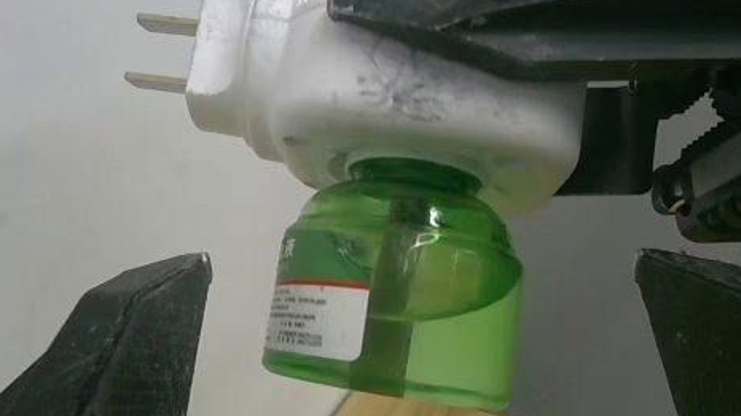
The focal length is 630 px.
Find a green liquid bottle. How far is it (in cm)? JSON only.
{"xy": [397, 294], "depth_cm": 9.3}
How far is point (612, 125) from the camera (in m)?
0.13
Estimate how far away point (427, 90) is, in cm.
8.7
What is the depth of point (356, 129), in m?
0.09
